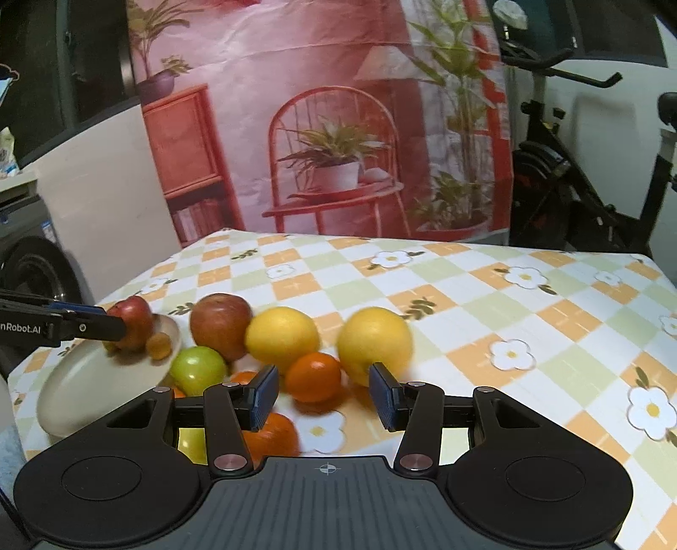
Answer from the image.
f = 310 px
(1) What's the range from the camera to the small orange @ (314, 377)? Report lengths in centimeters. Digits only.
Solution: 21.5
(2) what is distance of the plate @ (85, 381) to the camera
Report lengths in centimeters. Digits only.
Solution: 27.9
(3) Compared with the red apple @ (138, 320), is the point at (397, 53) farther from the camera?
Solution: yes
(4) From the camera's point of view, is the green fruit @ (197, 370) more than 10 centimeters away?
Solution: yes
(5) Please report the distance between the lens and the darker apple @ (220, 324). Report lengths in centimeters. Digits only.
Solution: 26.1
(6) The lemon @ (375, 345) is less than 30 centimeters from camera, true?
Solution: yes
